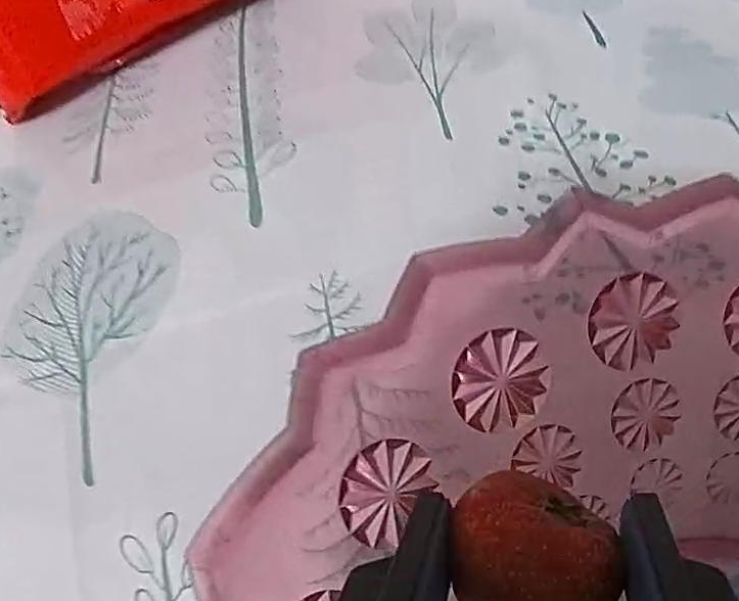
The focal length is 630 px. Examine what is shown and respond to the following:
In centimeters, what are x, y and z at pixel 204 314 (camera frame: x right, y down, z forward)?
(-6.7, 0.5, 24.8)

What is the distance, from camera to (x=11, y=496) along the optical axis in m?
0.226

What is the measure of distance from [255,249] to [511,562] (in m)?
0.188

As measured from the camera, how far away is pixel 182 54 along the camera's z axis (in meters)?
0.342

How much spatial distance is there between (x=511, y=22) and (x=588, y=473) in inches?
9.52

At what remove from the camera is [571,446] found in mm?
172

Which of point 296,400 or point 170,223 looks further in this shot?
point 170,223

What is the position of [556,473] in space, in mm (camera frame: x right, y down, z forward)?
(53, 50, 171)

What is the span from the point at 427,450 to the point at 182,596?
109 mm

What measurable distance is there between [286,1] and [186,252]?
181 mm

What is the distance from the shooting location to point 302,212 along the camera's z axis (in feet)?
0.865

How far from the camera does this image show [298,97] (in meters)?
0.301

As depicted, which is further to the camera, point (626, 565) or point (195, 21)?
point (195, 21)

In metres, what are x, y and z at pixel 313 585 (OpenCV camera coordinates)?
(-0.016, 0.068, 0.142)

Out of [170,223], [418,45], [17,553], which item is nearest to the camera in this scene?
[17,553]

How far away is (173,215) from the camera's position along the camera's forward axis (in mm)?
278

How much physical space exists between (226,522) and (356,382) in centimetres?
4.6

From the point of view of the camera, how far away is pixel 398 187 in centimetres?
26.1

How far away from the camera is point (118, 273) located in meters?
0.268

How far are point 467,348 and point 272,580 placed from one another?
0.077m

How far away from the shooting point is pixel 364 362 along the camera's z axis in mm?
152

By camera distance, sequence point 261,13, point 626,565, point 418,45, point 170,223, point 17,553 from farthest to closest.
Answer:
point 261,13 → point 418,45 → point 170,223 → point 17,553 → point 626,565

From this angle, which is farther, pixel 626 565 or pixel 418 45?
pixel 418 45
